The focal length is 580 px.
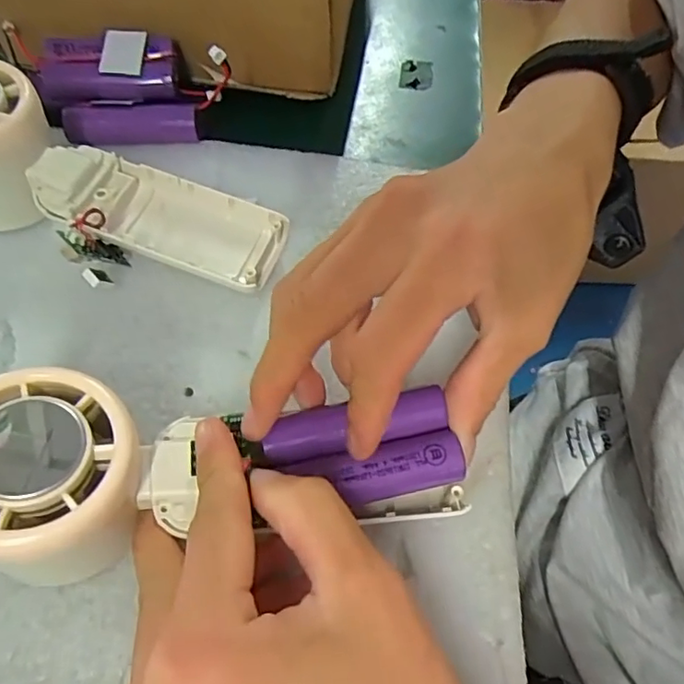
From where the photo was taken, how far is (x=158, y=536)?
7.26 inches

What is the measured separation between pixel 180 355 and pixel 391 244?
114 mm

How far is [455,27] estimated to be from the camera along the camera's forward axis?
1.298ft

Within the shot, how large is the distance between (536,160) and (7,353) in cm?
22.1

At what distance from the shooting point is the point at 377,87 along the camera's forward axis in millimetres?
354

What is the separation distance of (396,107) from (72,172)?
0.19 meters

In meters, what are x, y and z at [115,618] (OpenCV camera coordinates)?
(-0.074, 0.091, 0.190)

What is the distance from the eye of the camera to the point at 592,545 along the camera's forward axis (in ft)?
0.99

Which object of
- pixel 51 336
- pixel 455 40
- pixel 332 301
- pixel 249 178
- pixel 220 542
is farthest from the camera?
pixel 455 40

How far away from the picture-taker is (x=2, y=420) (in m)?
0.17

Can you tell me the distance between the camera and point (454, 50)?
1.252ft

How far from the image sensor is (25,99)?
24.9 centimetres

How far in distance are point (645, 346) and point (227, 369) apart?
219mm

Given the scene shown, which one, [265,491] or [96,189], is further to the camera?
[96,189]

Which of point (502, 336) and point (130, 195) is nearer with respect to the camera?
point (502, 336)

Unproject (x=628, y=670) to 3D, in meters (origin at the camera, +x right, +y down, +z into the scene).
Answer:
(0.145, 0.166, 0.293)

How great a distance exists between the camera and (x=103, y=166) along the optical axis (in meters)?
0.26

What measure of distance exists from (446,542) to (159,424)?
11.7cm

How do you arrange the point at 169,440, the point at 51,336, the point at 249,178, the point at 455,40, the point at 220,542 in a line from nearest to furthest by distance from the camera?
the point at 220,542, the point at 169,440, the point at 51,336, the point at 249,178, the point at 455,40

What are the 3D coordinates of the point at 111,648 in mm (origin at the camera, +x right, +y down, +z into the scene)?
(-74, 99, 186)

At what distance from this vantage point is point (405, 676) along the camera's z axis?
13.5cm

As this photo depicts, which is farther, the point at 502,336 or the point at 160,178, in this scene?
the point at 160,178

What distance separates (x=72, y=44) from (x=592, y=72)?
0.834 ft
